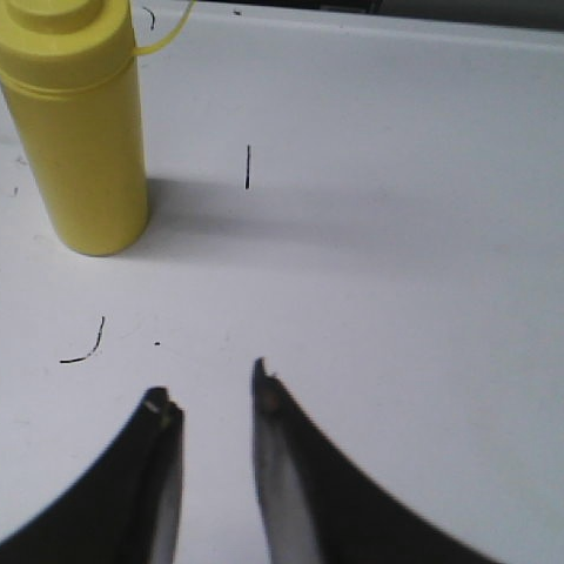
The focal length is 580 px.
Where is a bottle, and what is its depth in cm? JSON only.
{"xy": [62, 53], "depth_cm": 22.4}
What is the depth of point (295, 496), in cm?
9.5
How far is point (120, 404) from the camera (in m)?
0.321
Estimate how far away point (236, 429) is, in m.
0.320
